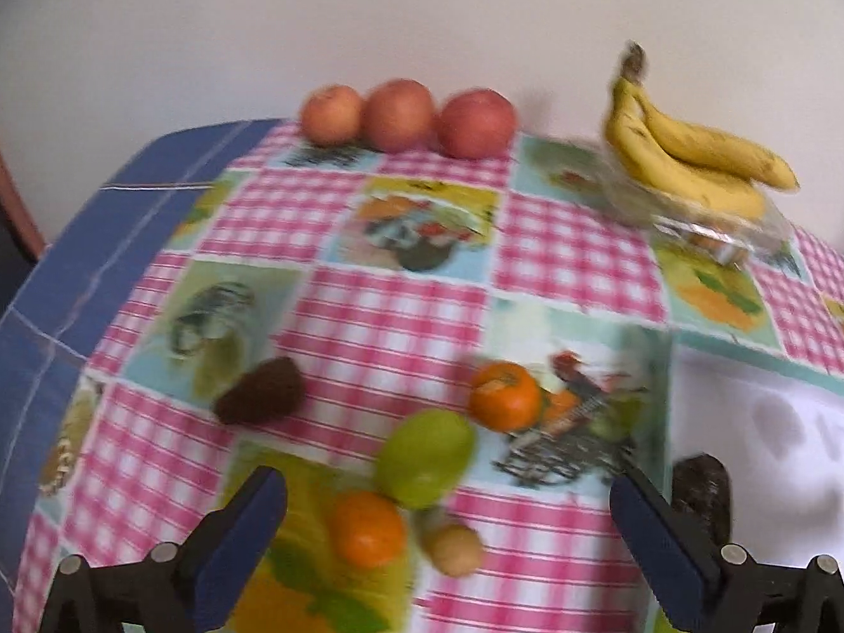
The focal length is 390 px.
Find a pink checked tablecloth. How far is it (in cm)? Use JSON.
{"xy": [565, 254], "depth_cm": 26.3}
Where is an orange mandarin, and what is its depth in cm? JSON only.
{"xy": [369, 527], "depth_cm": 14.6}
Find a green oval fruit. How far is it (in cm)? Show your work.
Position in the image: (426, 457)
Edges: (394, 500), (458, 412)
Apparent size = sqrt((458 - 394)^2 + (500 - 412)^2) = 109 px
Physical size ≈ 4.8 cm
Depth = focal length * physical size / apparent size = 390 * 4.8 / 109 = 17.2 cm
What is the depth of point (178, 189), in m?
0.331
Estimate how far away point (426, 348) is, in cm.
22.5
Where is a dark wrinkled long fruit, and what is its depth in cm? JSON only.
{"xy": [701, 494], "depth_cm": 14.7}
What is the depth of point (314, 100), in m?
0.320
